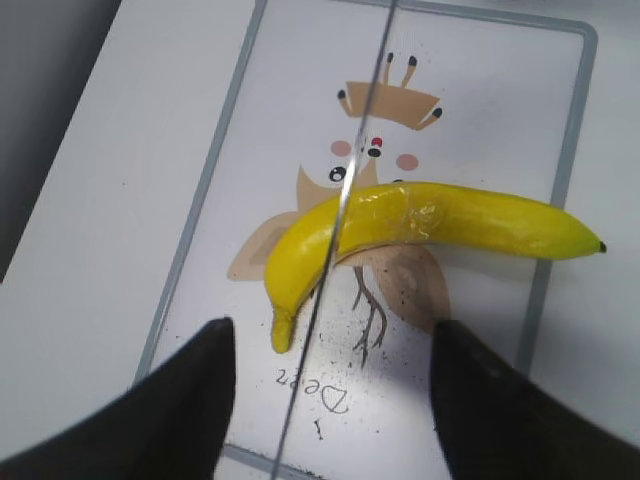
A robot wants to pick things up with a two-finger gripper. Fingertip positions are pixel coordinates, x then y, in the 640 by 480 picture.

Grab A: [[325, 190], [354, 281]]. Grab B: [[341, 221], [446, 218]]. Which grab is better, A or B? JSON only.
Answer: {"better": "A", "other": "too_narrow"}

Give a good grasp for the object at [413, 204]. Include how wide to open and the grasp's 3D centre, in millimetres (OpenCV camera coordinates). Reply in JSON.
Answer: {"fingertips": [[380, 174], [414, 269]], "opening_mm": 61, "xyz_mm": [44, -3, 290]}

